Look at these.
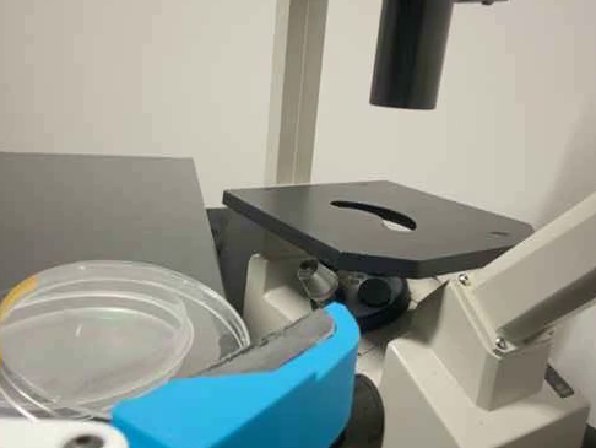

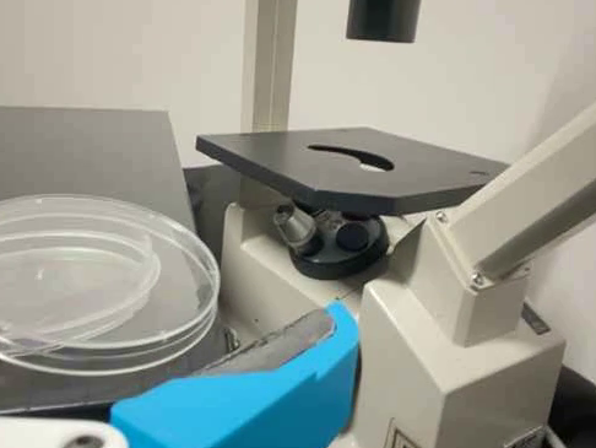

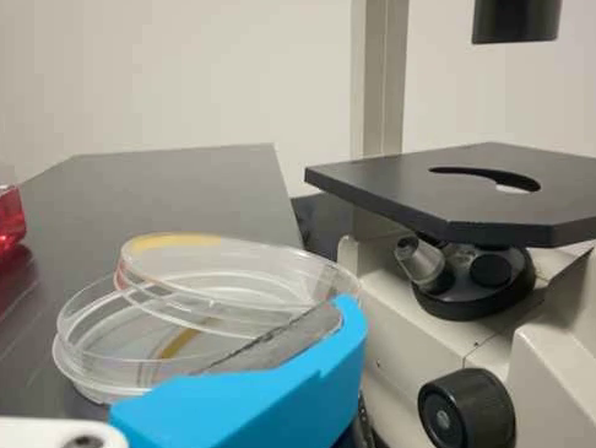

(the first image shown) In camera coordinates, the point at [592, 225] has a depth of 25.7cm.
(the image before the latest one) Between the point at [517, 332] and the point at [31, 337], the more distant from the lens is the point at [517, 332].
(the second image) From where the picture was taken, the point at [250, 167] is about 35.3cm away.
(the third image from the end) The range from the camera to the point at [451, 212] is 42.3cm.
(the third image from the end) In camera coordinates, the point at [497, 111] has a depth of 58.8cm.
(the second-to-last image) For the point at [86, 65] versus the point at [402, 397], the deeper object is the point at [86, 65].
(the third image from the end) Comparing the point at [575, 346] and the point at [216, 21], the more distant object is the point at [216, 21].
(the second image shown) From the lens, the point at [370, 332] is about 32.2cm away.
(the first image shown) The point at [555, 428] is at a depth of 32.3cm.
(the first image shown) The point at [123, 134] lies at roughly 88.8cm from the camera.
